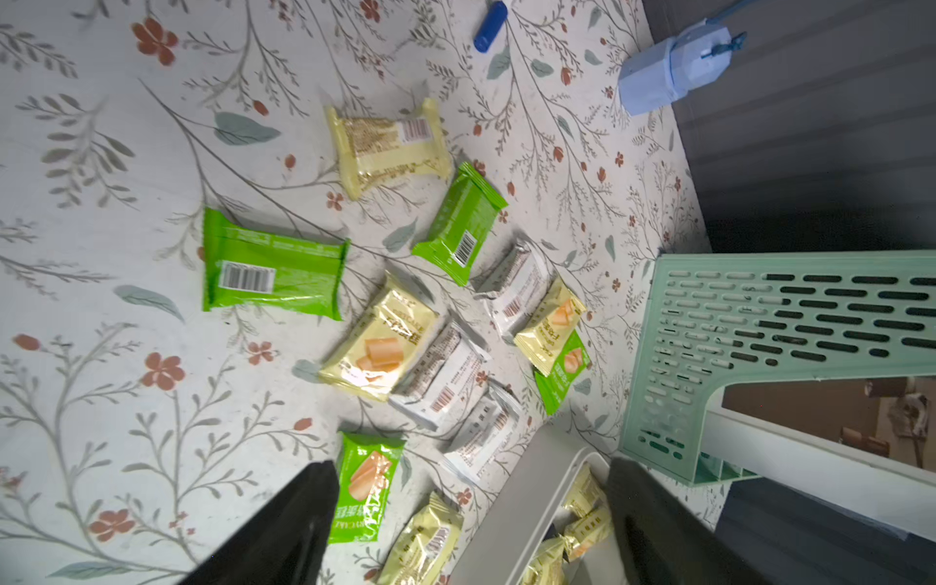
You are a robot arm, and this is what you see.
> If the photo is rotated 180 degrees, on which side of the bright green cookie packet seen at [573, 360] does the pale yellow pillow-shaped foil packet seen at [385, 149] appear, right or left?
Right.
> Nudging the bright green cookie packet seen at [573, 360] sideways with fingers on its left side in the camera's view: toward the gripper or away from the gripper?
Away from the gripper.
